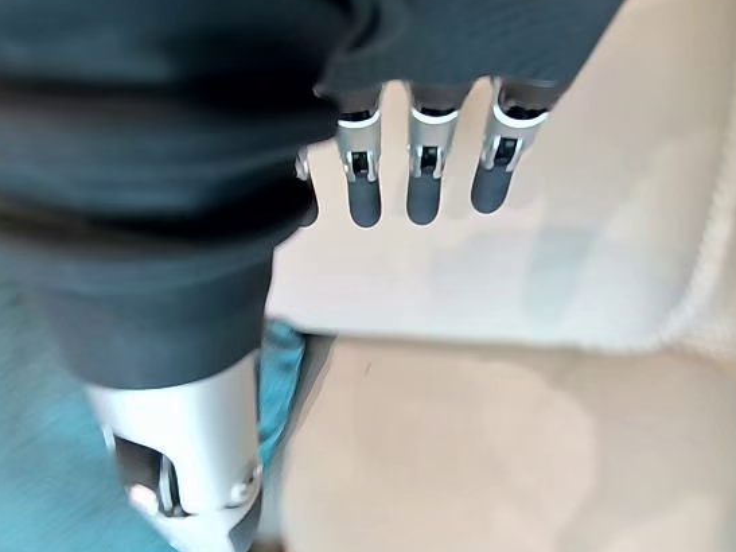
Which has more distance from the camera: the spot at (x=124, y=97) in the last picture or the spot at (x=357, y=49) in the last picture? The spot at (x=357, y=49) in the last picture.
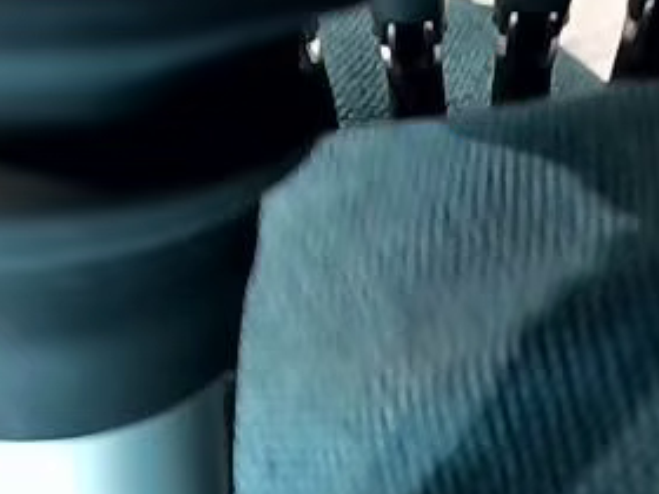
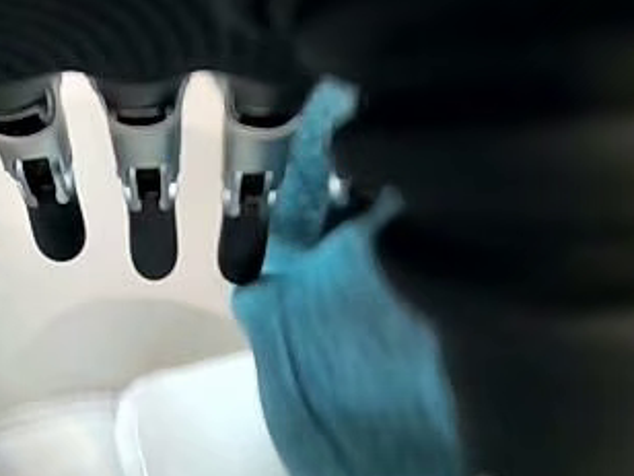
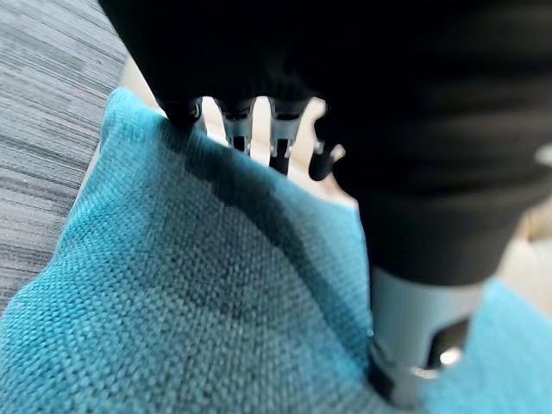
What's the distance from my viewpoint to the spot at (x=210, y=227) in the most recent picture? 3.8 inches.
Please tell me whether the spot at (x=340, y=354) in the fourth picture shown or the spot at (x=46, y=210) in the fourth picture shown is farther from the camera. The spot at (x=46, y=210) in the fourth picture shown.
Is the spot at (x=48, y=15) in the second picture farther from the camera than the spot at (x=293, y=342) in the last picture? No.
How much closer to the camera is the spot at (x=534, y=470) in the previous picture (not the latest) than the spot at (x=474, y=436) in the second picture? 1.0 inches.
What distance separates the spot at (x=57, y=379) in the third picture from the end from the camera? 2.6 inches.
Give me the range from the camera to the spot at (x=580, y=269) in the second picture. 3.4 inches.
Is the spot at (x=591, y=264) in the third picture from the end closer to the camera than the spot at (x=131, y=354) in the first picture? No.
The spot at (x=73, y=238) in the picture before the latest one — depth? 6.6 inches.
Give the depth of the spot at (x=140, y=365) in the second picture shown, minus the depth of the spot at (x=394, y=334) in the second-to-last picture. -2.7 inches.
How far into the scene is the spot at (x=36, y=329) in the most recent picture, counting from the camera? 2.7 inches.
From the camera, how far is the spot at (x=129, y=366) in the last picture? 2.5 inches.
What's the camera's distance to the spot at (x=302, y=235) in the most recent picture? 4.1 inches.
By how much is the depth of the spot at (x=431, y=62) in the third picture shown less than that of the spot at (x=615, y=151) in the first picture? 5.2 inches.
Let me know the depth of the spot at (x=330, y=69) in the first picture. 2.6 inches.
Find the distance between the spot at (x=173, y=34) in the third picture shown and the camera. 3.5 inches.
